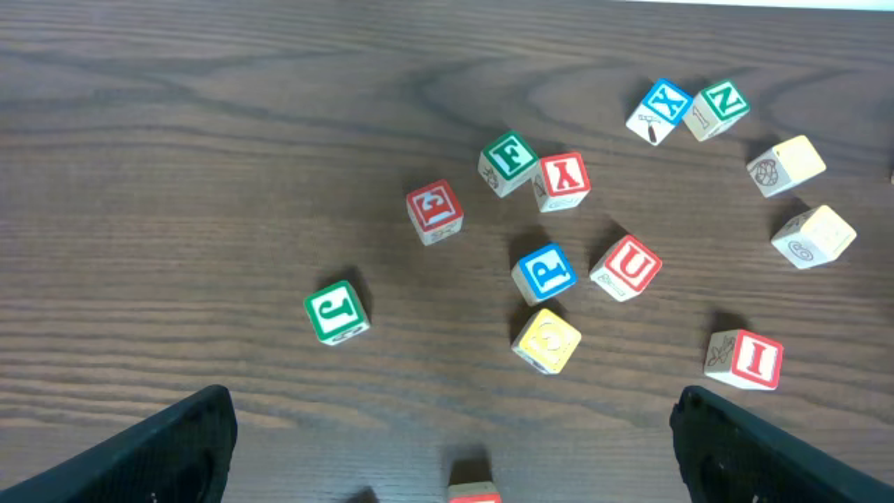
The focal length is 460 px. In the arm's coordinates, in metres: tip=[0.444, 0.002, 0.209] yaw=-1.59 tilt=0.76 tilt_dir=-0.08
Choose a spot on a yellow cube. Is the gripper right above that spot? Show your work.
Yellow cube: pixel (545, 344)
Where the gripper would land: (429, 399)
Offset right in the picture ≈ 0.070 m
Offset up in the picture ≈ 0.033 m
Picture right, in the arm's axes = (cos(yaw), sin(yaw)) = (cos(-1.59), sin(-1.59)) = (-0.019, -1.000)
Picture up, in the arm's axes = (-sin(yaw), cos(yaw)) = (1.000, -0.019)
Move = offset right × picture right + offset up × picture up = 0.070 × (-0.019, -1.000) + 0.033 × (1.000, -0.019) = (0.032, -0.071) m
New position = tip + move = (0.444, 0.002) + (0.032, -0.071) = (0.476, -0.069) m
Distance to move = √(0.032² + (-0.071)²) = 0.078 m
Lined up (within 0.02 m)? 0.078 ≥ 0.02, so no
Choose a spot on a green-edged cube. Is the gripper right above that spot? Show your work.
Green-edged cube: pixel (333, 306)
Where the gripper would land: (429, 399)
Offset right in the picture ≈ -0.062 m
Offset up in the picture ≈ 0.056 m
Picture right, in the arm's axes = (cos(yaw), sin(yaw)) = (cos(-1.59), sin(-1.59)) = (-0.019, -1.000)
Picture up, in the arm's axes = (-sin(yaw), cos(yaw)) = (1.000, -0.019)
Move = offset right × picture right + offset up × picture up = -0.062 × (-0.019, -1.000) + 0.056 × (1.000, -0.019) = (0.057, 0.061) m
New position = tip + move = (0.444, 0.002) + (0.057, 0.061) = (0.501, 0.063) m
Distance to move = √(0.057² + 0.061²) = 0.083 m
Lined up (within 0.02 m)? 0.083 ≥ 0.02, so no
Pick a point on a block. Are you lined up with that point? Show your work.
Block: pixel (743, 362)
Where the gripper would land: (429, 399)
Offset right in the picture ≈ 0.197 m
Offset up in the picture ≈ 0.023 m
Picture right, in the arm's axes = (cos(yaw), sin(yaw)) = (cos(-1.59), sin(-1.59)) = (-0.019, -1.000)
Picture up, in the arm's axes = (-sin(yaw), cos(yaw)) = (1.000, -0.019)
Move = offset right × picture right + offset up × picture up = 0.197 × (-0.019, -1.000) + 0.023 × (1.000, -0.019) = (0.019, -0.197) m
New position = tip + move = (0.444, 0.002) + (0.019, -0.197) = (0.463, -0.195) m
Distance to move = √(0.019² + (-0.197)²) = 0.198 m
Lined up (within 0.02 m)? 0.198 ≥ 0.02, so no
